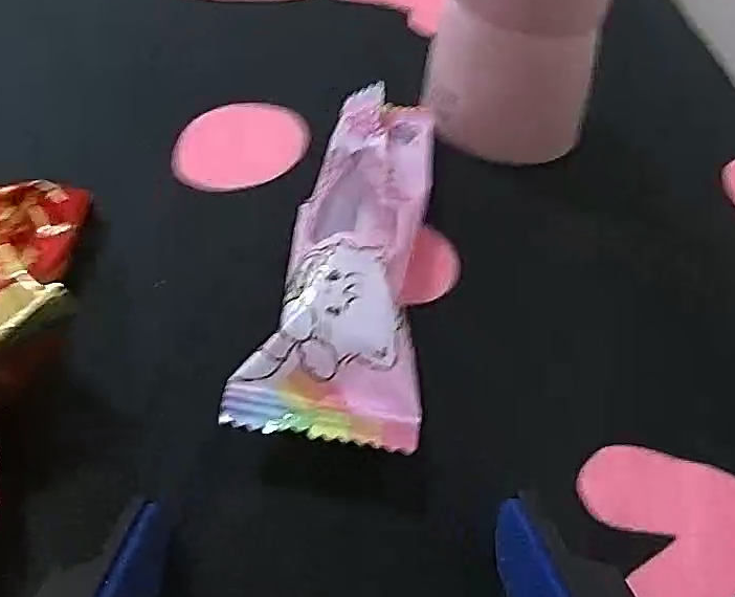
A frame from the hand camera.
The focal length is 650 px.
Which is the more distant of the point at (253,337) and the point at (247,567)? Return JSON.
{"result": "point at (253,337)"}
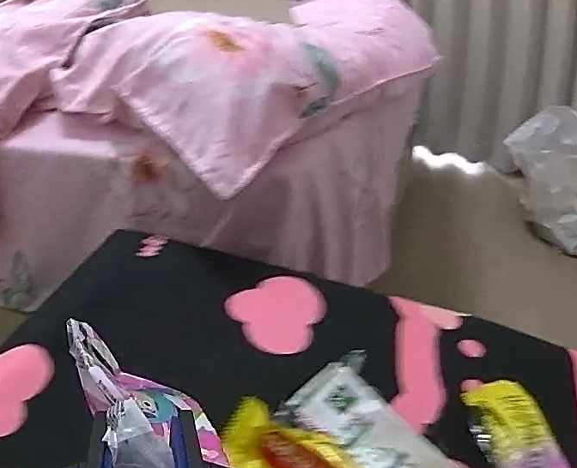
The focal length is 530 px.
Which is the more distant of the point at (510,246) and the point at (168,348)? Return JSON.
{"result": "point at (510,246)"}
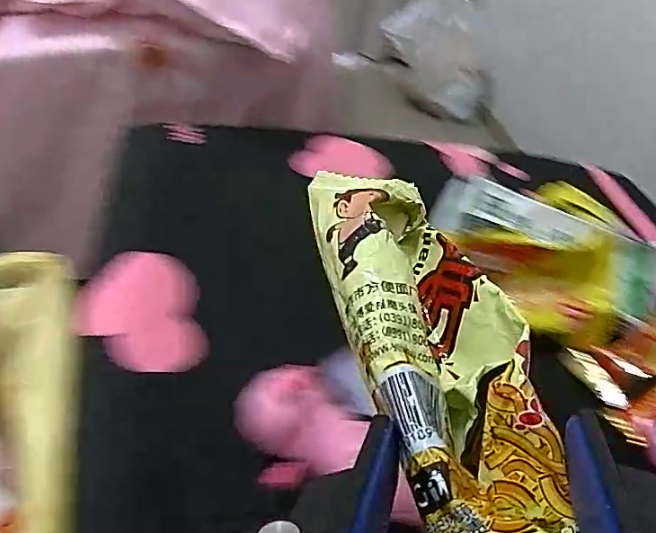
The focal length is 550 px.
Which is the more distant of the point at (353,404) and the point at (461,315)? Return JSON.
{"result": "point at (353,404)"}
